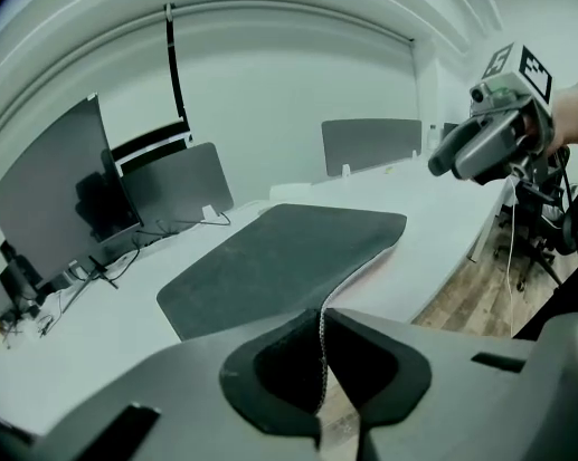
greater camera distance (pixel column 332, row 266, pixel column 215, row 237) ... pixel column 215, row 237
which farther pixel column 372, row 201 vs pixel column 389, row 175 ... pixel column 389, row 175
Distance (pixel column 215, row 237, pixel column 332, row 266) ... 35.7 cm
